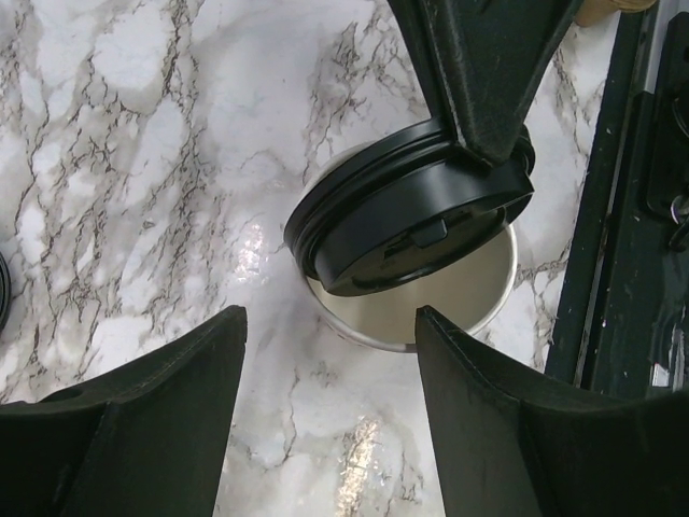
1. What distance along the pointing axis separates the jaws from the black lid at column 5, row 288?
~0.054 meters
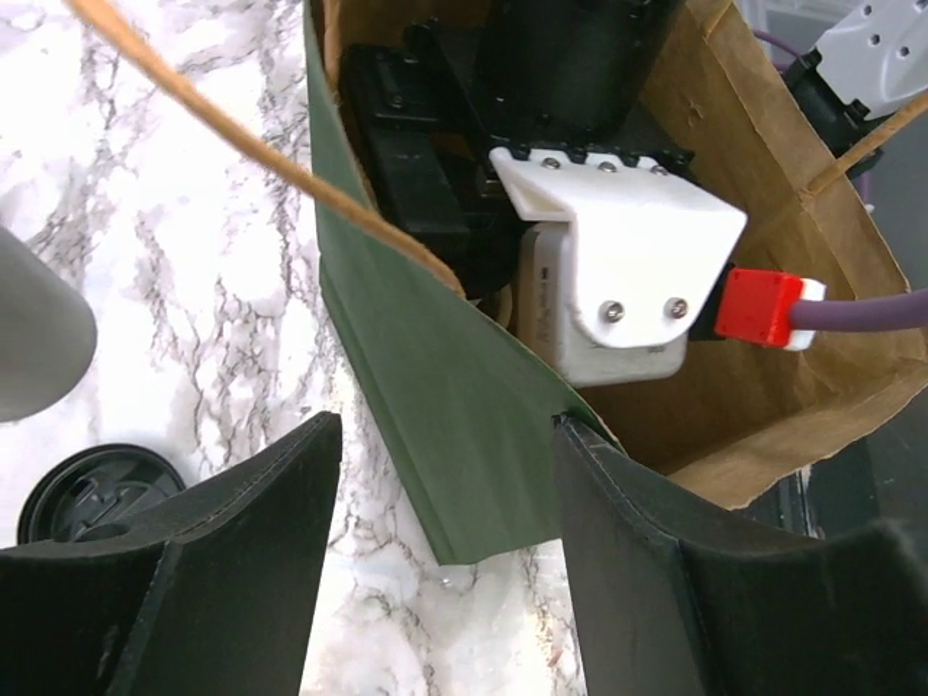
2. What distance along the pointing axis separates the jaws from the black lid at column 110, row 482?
~0.083 meters
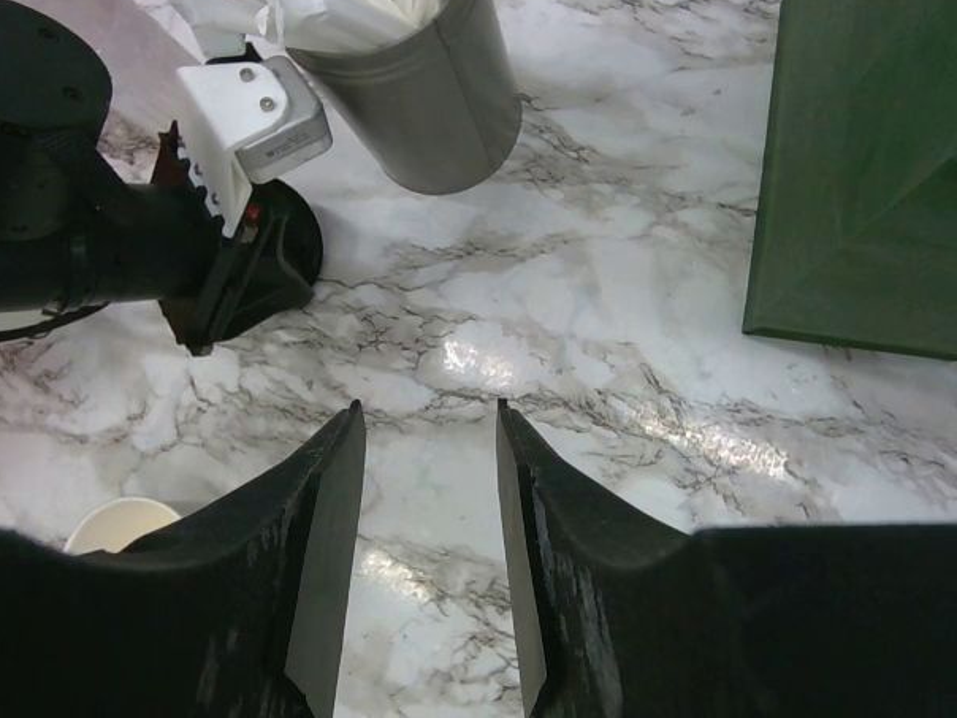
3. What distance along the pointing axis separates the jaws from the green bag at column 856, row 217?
~0.069 meters
